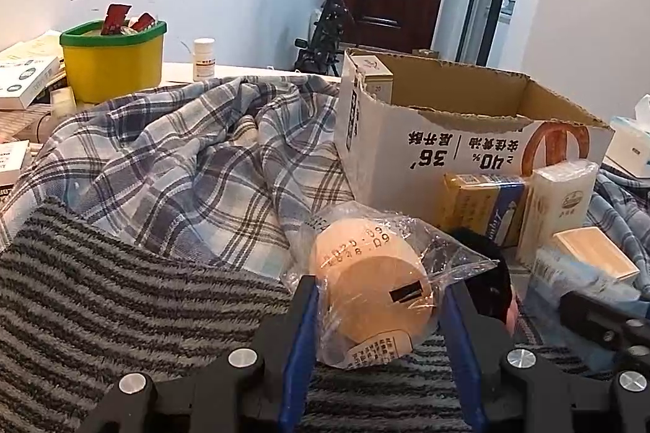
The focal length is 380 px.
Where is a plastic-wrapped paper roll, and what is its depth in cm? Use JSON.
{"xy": [380, 290], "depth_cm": 11.9}
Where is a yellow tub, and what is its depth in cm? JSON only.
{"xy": [104, 66], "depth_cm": 33.9}
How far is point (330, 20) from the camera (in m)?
2.276
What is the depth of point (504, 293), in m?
0.187
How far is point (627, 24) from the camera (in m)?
1.356
